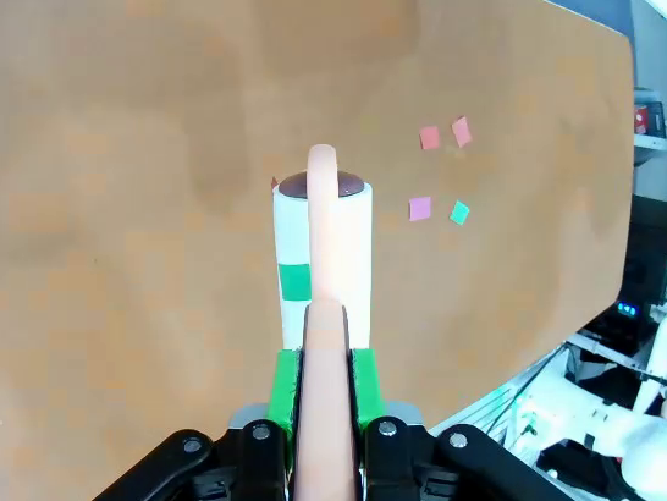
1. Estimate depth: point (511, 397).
Its depth is about 0.854 meters.
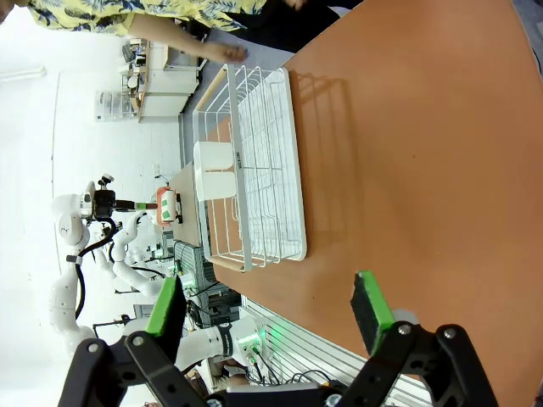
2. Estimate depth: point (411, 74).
Its depth is about 0.365 meters.
